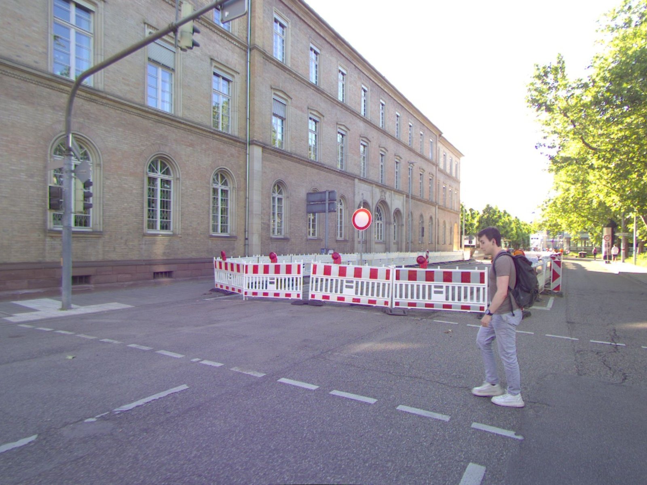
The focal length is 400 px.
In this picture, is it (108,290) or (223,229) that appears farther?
(223,229)

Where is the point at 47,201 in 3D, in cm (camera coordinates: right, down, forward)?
(-641, -92, 920)

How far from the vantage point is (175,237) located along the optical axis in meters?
14.9

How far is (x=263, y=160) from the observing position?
1869cm

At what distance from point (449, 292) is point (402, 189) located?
71.8 ft

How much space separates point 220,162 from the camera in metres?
16.8

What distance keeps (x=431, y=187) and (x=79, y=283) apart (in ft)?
121

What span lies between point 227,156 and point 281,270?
8.33m

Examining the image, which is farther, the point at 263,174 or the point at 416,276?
the point at 263,174

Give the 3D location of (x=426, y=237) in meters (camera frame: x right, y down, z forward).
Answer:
(10.80, -0.55, 41.63)

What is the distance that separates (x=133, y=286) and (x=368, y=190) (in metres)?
19.1

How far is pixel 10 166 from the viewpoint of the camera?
10.4 m

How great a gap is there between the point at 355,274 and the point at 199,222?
8.40 meters

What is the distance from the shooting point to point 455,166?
53.6 meters

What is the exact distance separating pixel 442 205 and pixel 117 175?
41104mm

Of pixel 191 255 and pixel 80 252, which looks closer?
pixel 80 252

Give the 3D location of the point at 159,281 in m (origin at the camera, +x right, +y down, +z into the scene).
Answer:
(-5.81, 1.35, 14.12)

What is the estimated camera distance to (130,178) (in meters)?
13.3

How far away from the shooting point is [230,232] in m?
17.5

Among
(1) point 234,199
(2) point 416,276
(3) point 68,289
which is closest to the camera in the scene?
(2) point 416,276

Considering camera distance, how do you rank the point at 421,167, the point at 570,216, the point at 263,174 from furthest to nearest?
the point at 570,216, the point at 421,167, the point at 263,174

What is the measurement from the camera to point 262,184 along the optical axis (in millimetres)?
18766

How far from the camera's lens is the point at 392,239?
33.9m
